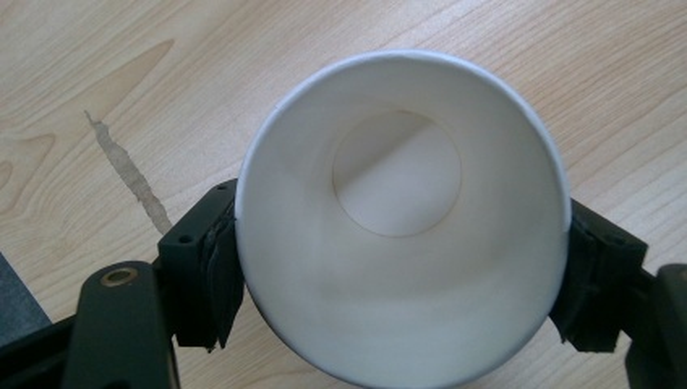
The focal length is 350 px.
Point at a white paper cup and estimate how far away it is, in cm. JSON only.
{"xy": [404, 200], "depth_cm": 13.7}
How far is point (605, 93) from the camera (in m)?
0.151
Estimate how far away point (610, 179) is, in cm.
15.2
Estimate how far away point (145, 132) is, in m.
0.161
